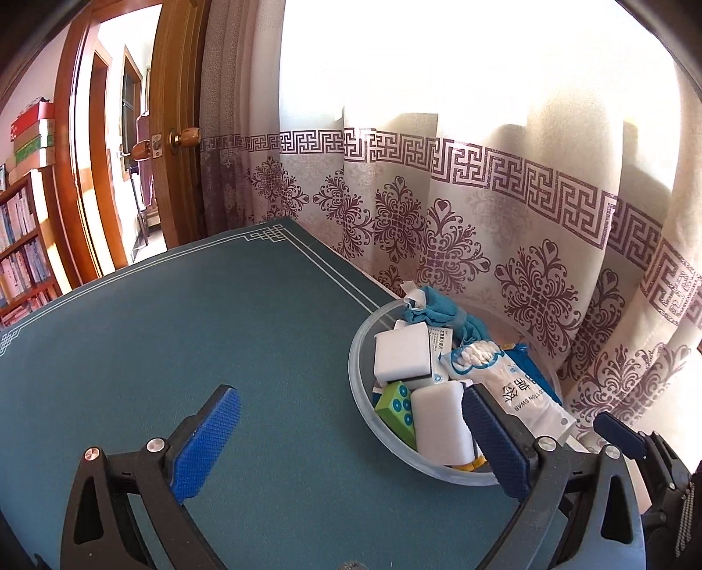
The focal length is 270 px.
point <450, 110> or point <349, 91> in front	point <450, 110>
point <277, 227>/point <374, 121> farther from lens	point <277, 227>
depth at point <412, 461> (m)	0.163
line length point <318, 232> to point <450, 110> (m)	0.385
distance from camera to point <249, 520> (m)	0.142
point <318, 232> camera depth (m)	0.551
